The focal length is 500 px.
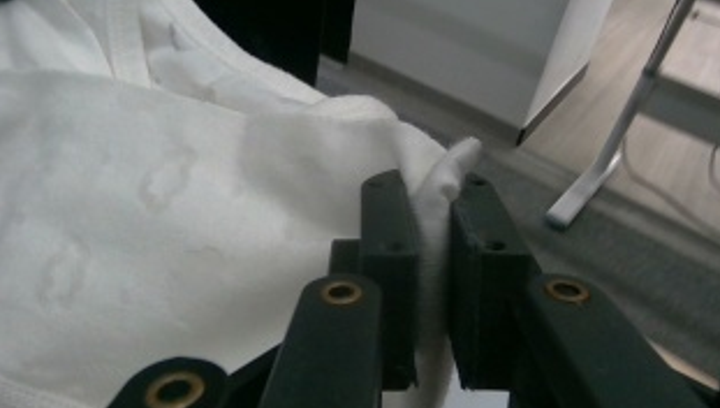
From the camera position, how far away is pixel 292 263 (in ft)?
0.455

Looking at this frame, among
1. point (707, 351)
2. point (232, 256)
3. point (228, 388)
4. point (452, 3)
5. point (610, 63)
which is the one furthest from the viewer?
point (610, 63)

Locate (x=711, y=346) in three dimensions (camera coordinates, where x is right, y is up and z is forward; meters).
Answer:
(0.847, -0.342, 1.188)

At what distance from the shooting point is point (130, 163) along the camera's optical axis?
0.516ft

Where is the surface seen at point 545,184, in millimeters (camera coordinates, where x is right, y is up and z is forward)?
(587, 63, 1571)

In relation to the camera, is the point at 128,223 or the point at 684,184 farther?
the point at 684,184

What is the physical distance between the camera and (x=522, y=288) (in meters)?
0.074

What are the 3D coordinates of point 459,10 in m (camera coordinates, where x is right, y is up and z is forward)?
(0.319, 0.619, 1.571)

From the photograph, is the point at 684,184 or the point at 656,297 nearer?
the point at 656,297

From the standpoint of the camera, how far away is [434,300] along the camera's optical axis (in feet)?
0.305

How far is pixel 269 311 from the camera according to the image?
14.1 centimetres

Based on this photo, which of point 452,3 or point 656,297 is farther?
point 452,3

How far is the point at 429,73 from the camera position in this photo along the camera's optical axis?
1760 mm

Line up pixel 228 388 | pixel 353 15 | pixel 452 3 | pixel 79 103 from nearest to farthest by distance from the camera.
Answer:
1. pixel 228 388
2. pixel 79 103
3. pixel 452 3
4. pixel 353 15

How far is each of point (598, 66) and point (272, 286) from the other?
8.207ft

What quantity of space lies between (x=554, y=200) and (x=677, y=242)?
1.200 ft

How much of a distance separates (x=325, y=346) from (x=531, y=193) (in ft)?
5.128

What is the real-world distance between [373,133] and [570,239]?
55.53 inches

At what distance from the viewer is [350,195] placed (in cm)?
13.0

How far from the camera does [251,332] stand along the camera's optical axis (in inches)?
5.61

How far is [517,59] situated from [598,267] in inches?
26.73

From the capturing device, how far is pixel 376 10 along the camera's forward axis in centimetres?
175.1
